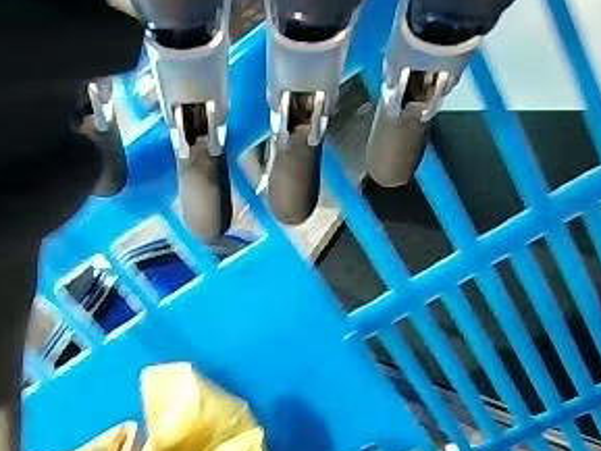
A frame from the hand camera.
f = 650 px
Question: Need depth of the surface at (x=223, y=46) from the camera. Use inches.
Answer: Estimated at 6.0 in.

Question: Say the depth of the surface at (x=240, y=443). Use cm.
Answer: Roughly 21.5 cm.

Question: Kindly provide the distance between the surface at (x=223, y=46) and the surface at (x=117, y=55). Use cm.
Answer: They're about 9.1 cm apart.

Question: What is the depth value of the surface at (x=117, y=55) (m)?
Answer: Maybe 0.064 m.

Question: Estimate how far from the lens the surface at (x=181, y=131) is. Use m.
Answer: Somewhere near 0.166 m.

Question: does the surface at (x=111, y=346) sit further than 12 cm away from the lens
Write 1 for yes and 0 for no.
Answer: 1

